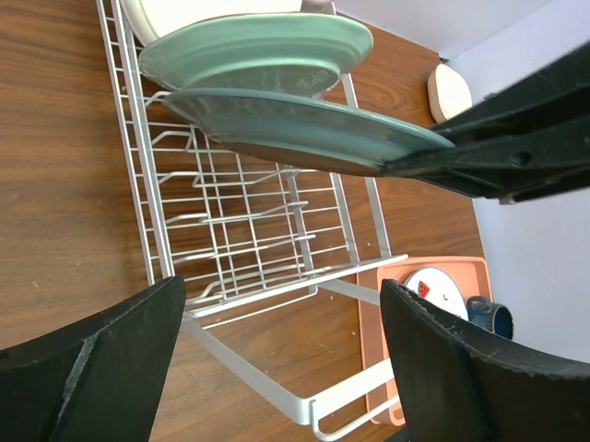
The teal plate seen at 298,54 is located 18.1 cm from the end effector's fingertips.
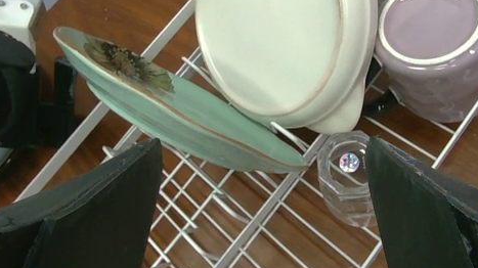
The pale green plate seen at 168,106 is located 7.9 cm from the end effector's fingertips.
